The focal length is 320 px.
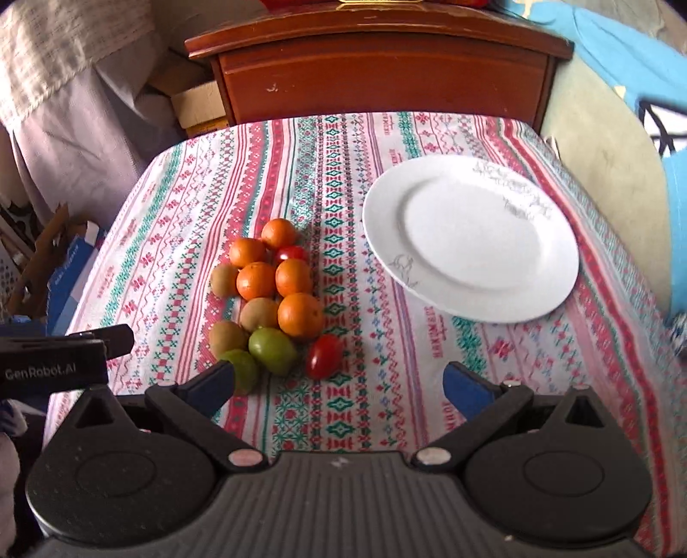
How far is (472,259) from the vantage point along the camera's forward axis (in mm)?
247

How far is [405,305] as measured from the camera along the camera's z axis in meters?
0.232

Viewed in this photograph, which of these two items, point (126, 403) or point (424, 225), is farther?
point (424, 225)

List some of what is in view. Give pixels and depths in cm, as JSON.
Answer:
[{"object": "empty white plate", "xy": [470, 236], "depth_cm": 26.2}, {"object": "brown wooden cabinet", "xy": [378, 73], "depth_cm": 32.6}]

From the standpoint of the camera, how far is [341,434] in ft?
0.593

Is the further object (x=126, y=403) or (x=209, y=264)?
(x=209, y=264)

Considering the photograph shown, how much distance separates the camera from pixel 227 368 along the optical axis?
0.120 metres

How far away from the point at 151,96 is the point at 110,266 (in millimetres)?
357

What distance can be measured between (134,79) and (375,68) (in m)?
0.408

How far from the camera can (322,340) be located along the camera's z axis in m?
0.206

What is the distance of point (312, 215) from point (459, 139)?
0.220m

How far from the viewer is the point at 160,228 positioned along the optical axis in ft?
1.015

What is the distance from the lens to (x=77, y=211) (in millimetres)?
452

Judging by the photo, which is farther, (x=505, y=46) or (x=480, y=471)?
(x=505, y=46)

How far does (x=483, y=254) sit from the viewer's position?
0.250 meters

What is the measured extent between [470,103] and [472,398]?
40.1 centimetres

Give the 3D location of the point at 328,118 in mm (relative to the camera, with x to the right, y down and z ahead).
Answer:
(-15, -216, 362)

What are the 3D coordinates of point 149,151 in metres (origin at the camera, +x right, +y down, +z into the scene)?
(-0.350, -0.255, 0.473)
